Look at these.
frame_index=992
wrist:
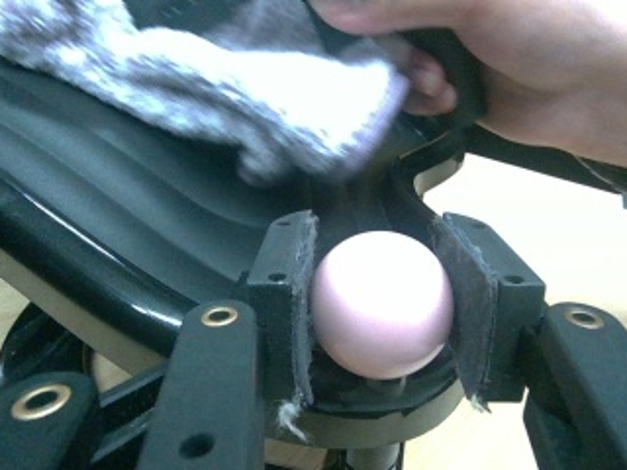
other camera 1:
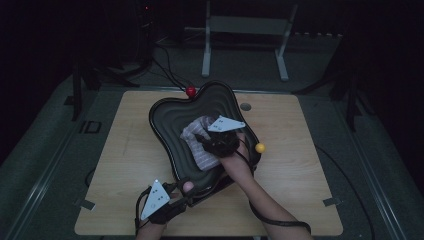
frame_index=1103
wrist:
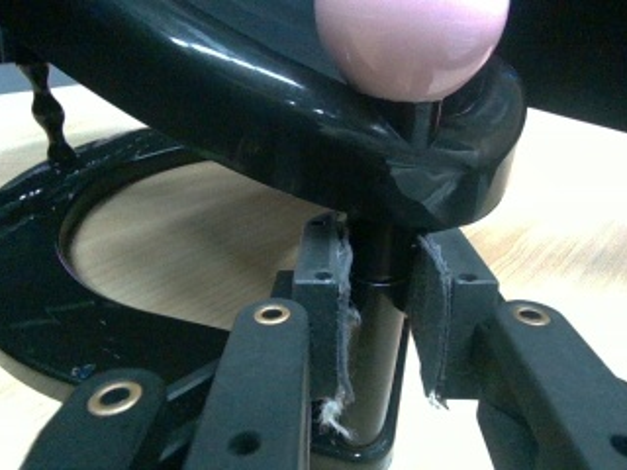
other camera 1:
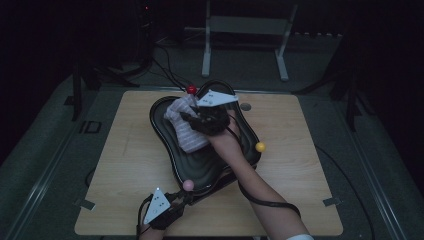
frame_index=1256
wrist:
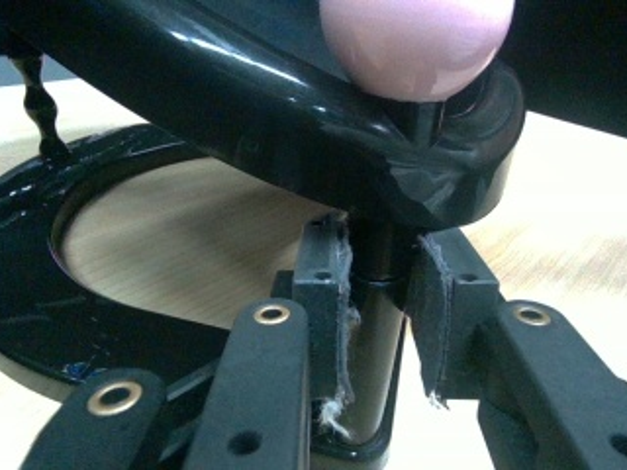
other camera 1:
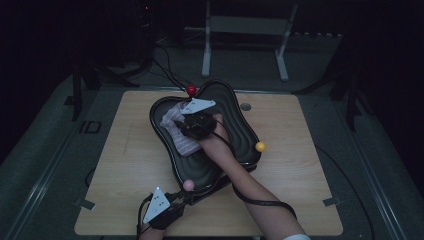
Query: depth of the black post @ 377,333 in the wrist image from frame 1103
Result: 100 millimetres
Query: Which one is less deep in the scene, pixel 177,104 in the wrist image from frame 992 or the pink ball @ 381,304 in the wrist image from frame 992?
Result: The pink ball @ 381,304 in the wrist image from frame 992
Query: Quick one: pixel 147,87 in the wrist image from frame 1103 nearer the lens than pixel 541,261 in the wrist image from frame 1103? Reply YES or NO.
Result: YES
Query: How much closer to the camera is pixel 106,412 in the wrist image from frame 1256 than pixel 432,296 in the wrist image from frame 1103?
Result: 27 millimetres
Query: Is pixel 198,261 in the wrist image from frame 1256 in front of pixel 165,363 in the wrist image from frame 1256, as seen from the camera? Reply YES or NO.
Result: NO
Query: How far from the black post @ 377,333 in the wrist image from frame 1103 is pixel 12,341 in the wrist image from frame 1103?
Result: 134 millimetres
